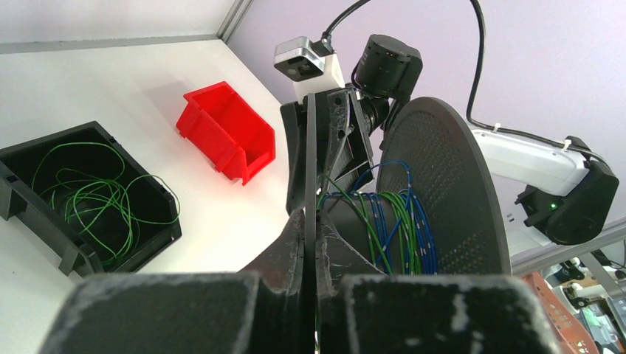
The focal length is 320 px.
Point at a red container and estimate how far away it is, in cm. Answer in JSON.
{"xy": [210, 129], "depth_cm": 55.4}
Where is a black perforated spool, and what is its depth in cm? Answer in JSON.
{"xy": [429, 139], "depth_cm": 16.8}
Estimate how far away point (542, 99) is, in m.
0.691
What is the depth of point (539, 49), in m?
0.659
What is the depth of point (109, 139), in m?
0.403
